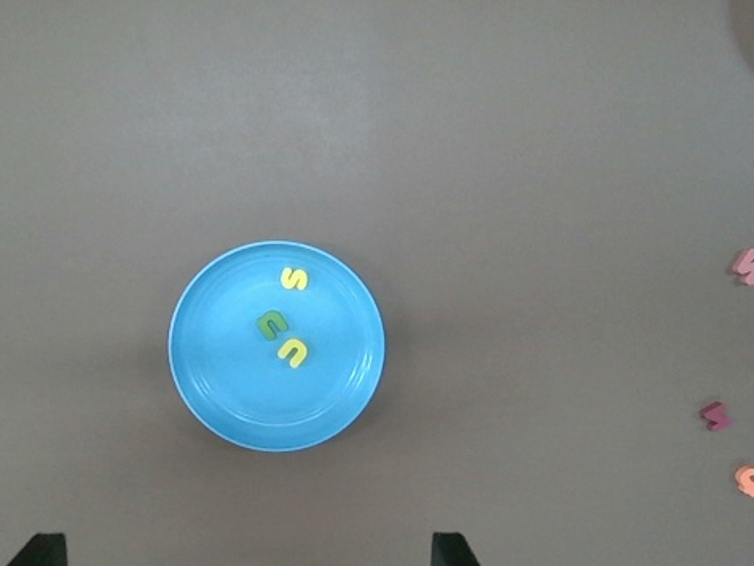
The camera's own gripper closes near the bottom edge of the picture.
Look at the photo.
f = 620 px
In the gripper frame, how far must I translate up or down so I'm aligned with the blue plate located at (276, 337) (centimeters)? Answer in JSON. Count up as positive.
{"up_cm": 0.3}
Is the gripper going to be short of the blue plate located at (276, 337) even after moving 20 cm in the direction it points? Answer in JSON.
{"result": true}
